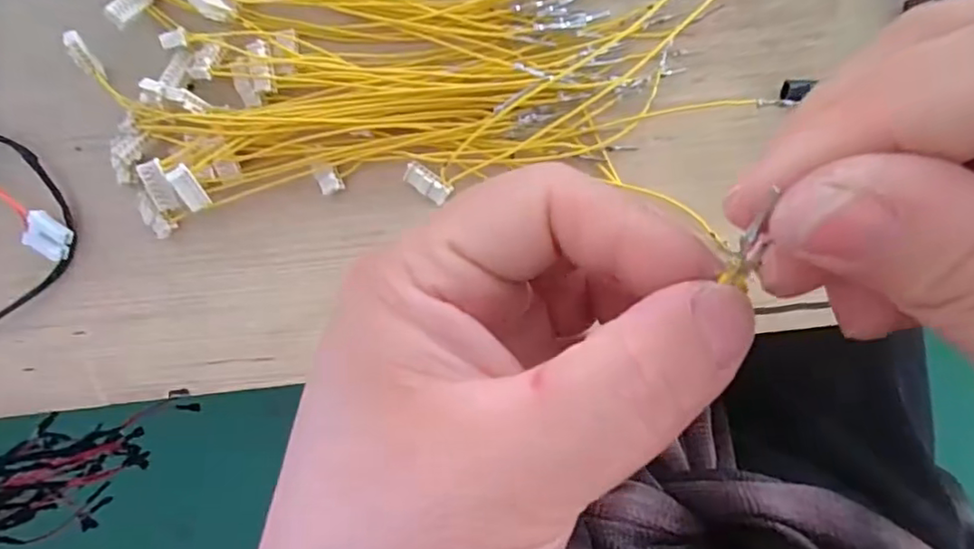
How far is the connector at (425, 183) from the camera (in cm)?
23.6
